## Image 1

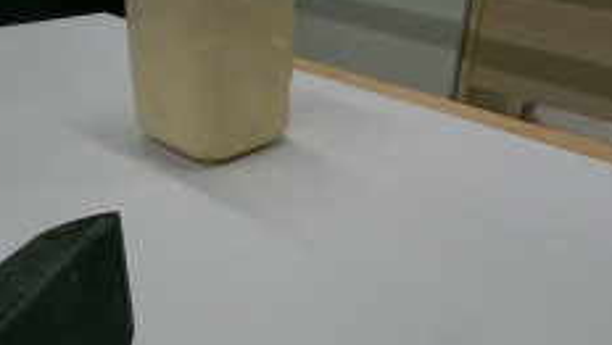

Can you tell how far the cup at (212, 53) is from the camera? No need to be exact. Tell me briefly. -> Somewhere near 32cm.
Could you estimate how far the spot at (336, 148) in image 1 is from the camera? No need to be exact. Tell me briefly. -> Roughly 39cm from the viewpoint.
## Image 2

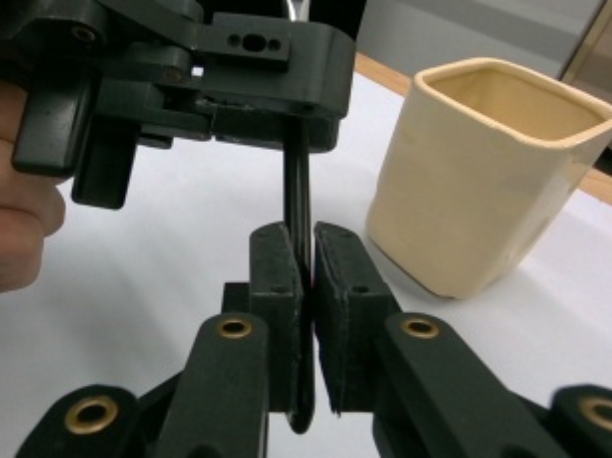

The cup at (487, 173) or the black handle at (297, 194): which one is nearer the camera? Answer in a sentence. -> The black handle is closer to the camera.
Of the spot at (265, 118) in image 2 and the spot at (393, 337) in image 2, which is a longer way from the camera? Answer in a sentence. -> The spot at (265, 118) in image 2, it's more distant.
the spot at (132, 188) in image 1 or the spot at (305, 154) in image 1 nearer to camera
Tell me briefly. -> Going with the spot at (132, 188) in image 1.
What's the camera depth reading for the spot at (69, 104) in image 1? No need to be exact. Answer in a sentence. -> Its depth is about 44cm.
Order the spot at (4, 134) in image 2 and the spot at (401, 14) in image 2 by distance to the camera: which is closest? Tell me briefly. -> The spot at (4, 134) in image 2, I think.
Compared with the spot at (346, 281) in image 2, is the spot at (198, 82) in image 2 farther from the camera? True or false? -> True
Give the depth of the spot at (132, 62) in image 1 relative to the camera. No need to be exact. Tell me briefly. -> Looks like 36cm.
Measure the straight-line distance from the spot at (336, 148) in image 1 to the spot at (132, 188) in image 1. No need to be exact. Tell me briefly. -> Around 14cm, point to point.
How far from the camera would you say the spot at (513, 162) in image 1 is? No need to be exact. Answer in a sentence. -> Its depth is about 39cm.
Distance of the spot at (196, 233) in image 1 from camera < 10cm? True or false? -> False
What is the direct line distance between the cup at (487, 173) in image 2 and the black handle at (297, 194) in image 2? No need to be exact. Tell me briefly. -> 13cm
